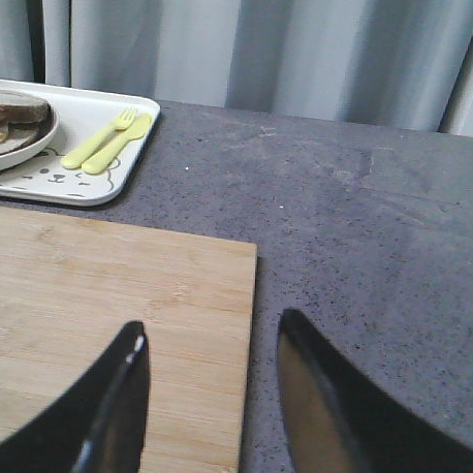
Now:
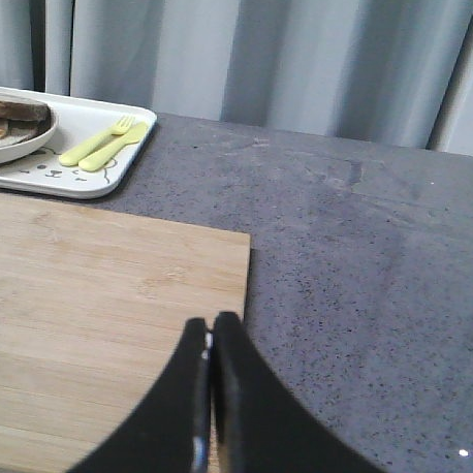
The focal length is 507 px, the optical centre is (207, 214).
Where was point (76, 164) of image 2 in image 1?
[80, 167]
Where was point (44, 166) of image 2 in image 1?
[47, 170]
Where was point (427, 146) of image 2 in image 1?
[439, 128]
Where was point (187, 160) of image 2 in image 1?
[192, 156]
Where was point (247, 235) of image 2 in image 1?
[253, 245]
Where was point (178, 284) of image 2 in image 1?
[184, 305]
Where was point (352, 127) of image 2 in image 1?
[361, 110]
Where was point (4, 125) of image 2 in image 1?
[4, 128]
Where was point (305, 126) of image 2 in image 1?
[312, 111]
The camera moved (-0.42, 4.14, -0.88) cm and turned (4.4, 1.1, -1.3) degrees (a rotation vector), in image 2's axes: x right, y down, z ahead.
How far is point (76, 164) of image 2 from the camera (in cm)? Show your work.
Match in image 1: (80, 167)
Lens distortion: small
Without the rotation = (80, 167) rotated by (-4.4, -1.1, 1.3) degrees = (71, 203)
Parallax in y = 203 - 164 = 39 px
Pixels from centre = 203 - 214 = -11 px
Depth = (focal length * move down - pixels from centre * move ahead) / parallax = (507 * 4.14 - (-11) * (-0.88)) / 39 = (2098.98 - 9.68) / 39 = 2089.3 / 39 = 53.6 cm
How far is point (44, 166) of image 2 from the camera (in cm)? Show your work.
Match in image 1: (47, 170)
Lens distortion: small
Without the rotation = (47, 170) rotated by (-4.4, -1.1, 1.3) degrees = (37, 205)
Parallax in y = 205 - 166 = 39 px
Pixels from centre = 205 - 214 = -9 px
Depth = (focal length * move down - pixels from centre * move ahead) / parallax = (507 * 4.14 - (-9) * (-0.88)) / 39 = (2098.98 - 7.92) / 39 = 2091.06 / 39 = 53.6 cm
